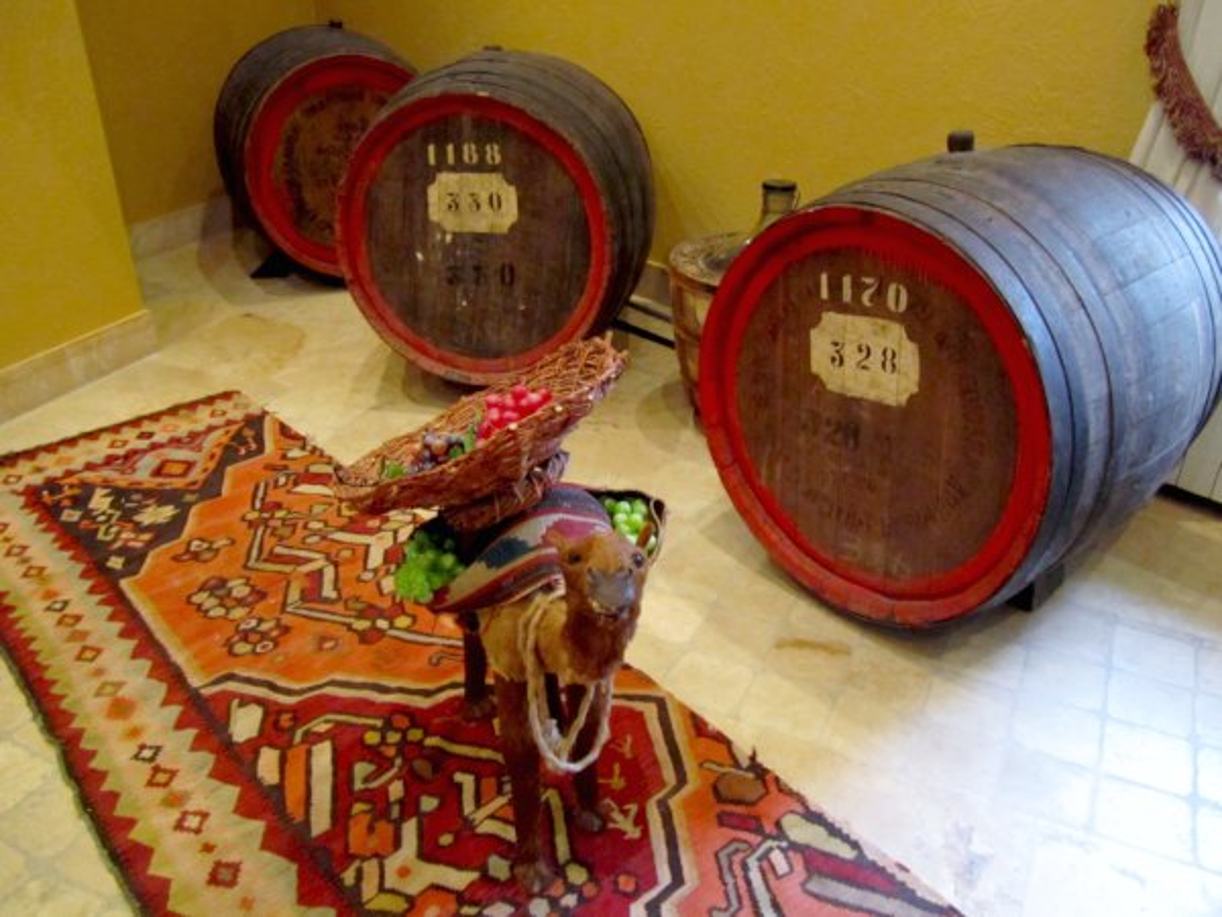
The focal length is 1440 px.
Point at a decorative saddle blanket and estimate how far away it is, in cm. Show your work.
Position in the image: (524, 553)
Edge pixels: (434, 610), (595, 498)
Apparent size = √((595 − 434)² + (610 − 498)²) = 196 px
Physical size ≈ 26.6 cm
Distance = focal length × physical size ÷ apparent size = 1440 × 26.6 ÷ 196 = 195.4 cm
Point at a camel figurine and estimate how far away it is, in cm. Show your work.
Position in the image: (550, 651)
Edge pixels: (530, 891), (563, 483)
Apparent size = √((563 − 530)² + (891 − 483)²) = 409 px
Physical size ≈ 54.8 cm
Distance = focal length × physical size ÷ apparent size = 1440 × 54.8 ÷ 409 = 192.9 cm
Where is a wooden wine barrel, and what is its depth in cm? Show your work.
Position in the image: (497, 212)
Edge pixels: (396, 347), (595, 78)
Apparent size = √((595 − 396)² + (347 − 78)²) = 335 px
Physical size ≈ 75.4 cm
Distance = focal length × physical size ÷ apparent size = 1440 × 75.4 ÷ 335 = 324.1 cm
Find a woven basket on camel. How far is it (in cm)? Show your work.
Position in the image: (493, 453)
Edge pixels: (357, 508), (624, 363)
Apparent size = √((624 − 357)² + (508 − 363)²) = 304 px
Physical size ≈ 40.6 cm
Distance = focal length × physical size ÷ apparent size = 1440 × 40.6 ÷ 304 = 192.3 cm
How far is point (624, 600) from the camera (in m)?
1.742
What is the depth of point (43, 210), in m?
3.388
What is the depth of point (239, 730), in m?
2.348
